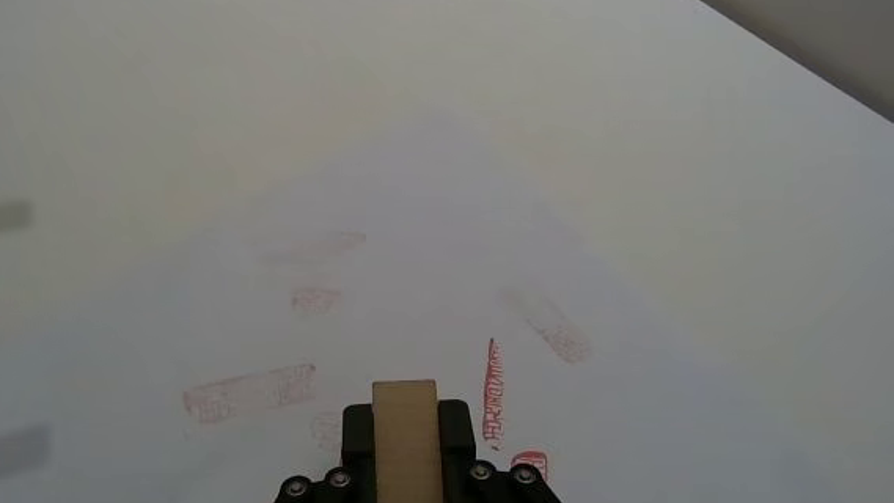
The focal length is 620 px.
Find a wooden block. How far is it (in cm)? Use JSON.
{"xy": [407, 431], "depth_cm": 15.9}
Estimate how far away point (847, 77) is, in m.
0.290
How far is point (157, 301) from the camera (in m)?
0.204
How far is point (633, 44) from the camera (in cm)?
27.5
